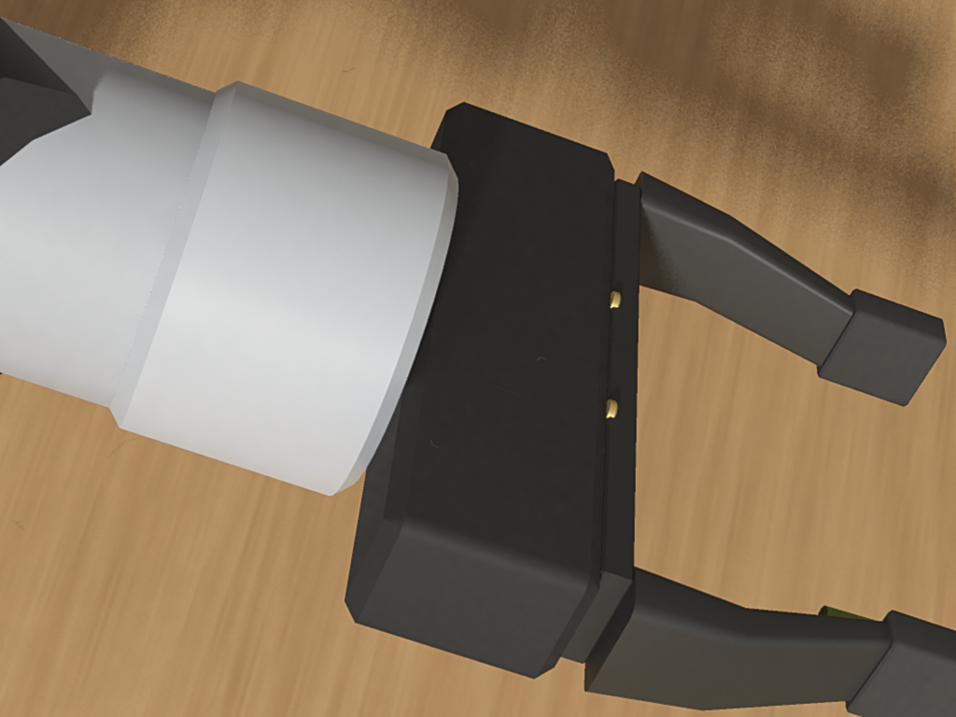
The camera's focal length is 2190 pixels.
In camera coordinates, the surface at (833, 361) has a depth of 0.471m.
In camera coordinates, the surface at (850, 315) has a depth of 0.465m.
In camera coordinates, the surface at (812, 352) has a depth of 0.473m.
In camera coordinates, the surface at (847, 284) has a depth of 0.650m.
In camera coordinates, the surface at (598, 343) has a depth of 0.415m.
